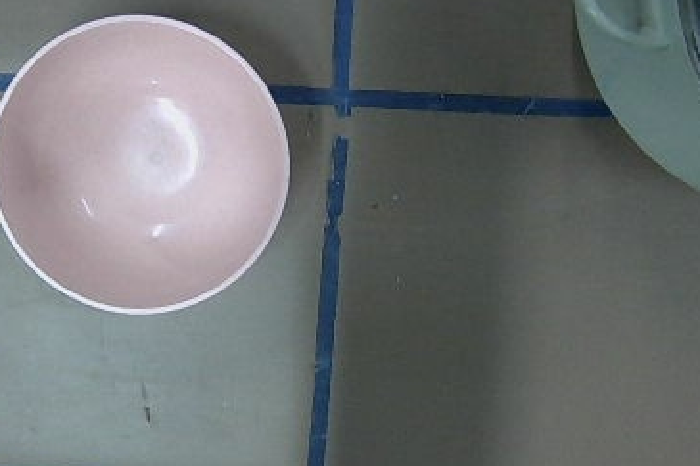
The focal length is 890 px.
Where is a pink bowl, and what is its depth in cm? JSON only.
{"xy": [139, 162], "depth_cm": 50.0}
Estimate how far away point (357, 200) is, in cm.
50.5
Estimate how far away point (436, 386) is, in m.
0.52
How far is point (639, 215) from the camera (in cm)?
50.0
